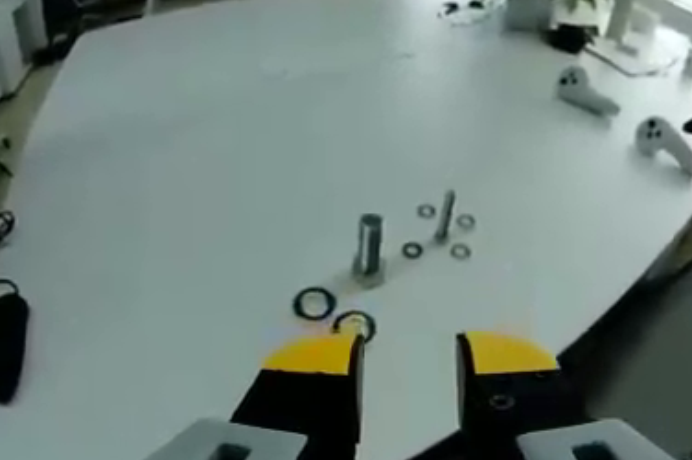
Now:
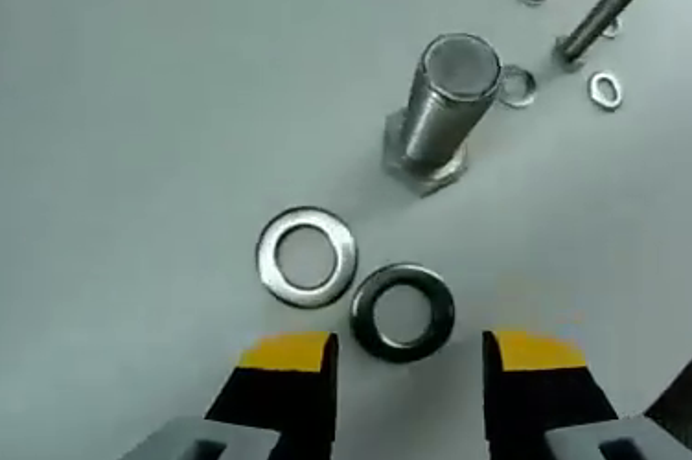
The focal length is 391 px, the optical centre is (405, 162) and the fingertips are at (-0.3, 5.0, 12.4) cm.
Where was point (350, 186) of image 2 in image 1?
[336, 282]
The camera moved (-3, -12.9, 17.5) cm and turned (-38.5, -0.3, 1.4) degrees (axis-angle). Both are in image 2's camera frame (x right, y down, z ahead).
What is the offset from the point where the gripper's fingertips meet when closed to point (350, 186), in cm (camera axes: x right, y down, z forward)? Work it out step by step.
Match in image 1: (336, 282)
Lens distortion: small
Without the rotation = (336, 282) rotated by (38.5, 0.3, -1.4) degrees = (336, 10)
Parallax in y = 10 - 186 = -176 px
Pixels from centre = 10 - 162 = -152 px
Depth = (focal length * move down - pixels from centre * move ahead) / parallax = (391 * (-12.9) - (-152) * 17.5) / (-176) = (-5043.9 - (-2660)) / (-176) = -2383.9 / (-176) = 13.5 cm
Right of the camera = (x - centre x) * depth / focal length = (350 - 405) * 13.5 / 391 = -1.9 cm
Down from the camera = (y - centre y) * depth / focal length = (186 - 162) * 13.5 / 391 = 0.8 cm
Offset = (right, down, depth) - fingertips = (-1.9, 0.8, 13.5) - (-0.3, 5.0, 12.4) = (-1.6, -4.2, 1.1) cm
Would the fingertips close on that exact spot? no
